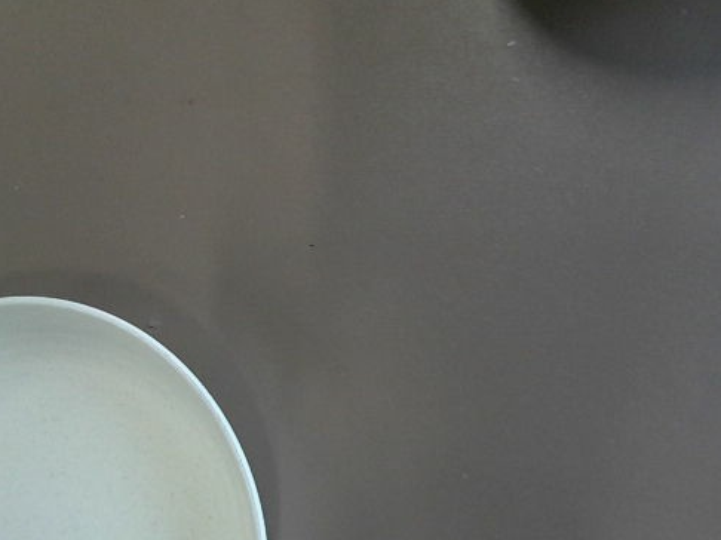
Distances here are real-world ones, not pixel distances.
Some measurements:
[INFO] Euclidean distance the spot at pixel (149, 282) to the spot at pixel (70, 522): 4 inches.
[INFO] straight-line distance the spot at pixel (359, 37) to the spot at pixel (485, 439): 7 inches.
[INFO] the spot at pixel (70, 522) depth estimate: 11 inches.
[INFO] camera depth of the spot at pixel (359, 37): 11 inches.
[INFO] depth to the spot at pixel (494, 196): 10 inches.
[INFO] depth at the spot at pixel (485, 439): 10 inches.
